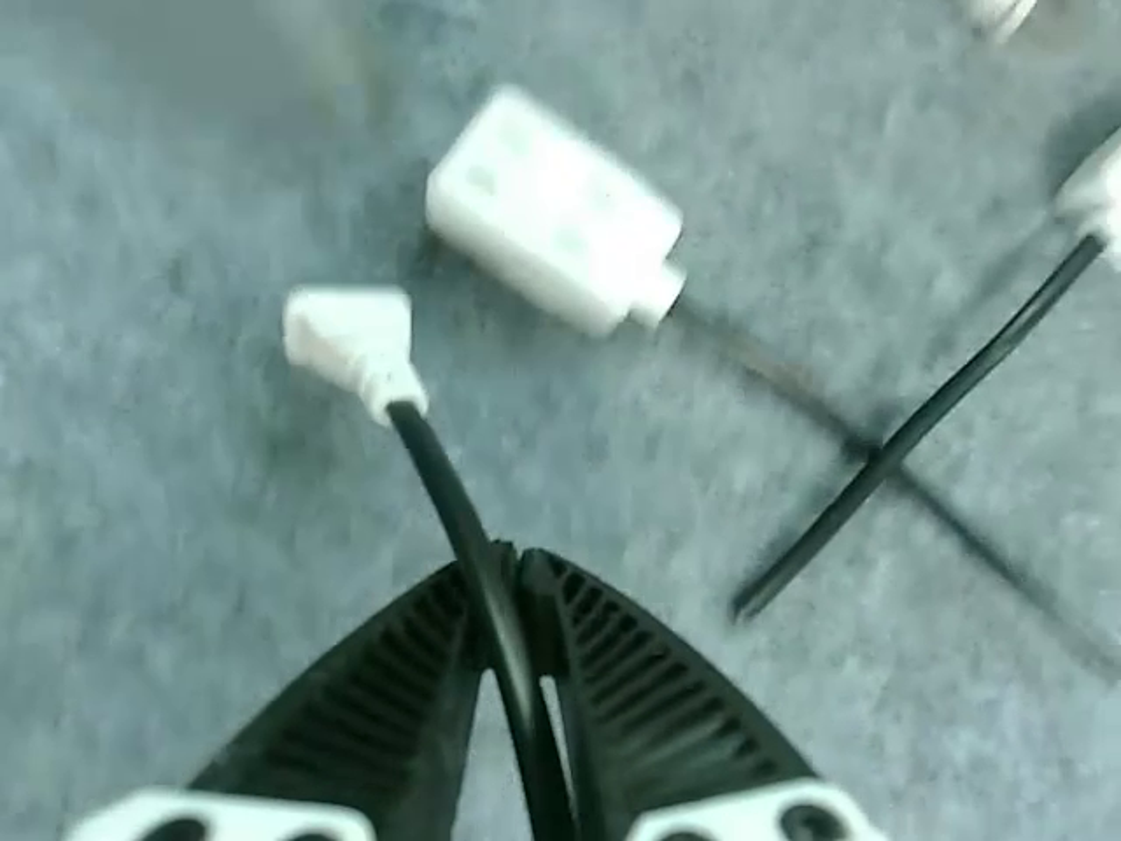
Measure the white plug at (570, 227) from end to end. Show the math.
True size ≈ 5.6 cm
Endpoints: (453, 145), (674, 300)
Size in pixels = √((674 - 453)² + (300 - 145)²) = 270 px
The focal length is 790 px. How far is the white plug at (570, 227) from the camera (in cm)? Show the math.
Depth = focal length · true size / size in pixels = 790 · 5.6 / 270 = 16.4 cm
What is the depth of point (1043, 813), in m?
0.175
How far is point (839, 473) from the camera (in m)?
0.181
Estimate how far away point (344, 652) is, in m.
0.098
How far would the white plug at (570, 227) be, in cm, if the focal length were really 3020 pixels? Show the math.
Depth = focal length · true size / size in pixels = 3020 · 5.6 / 270 = 62.6 cm
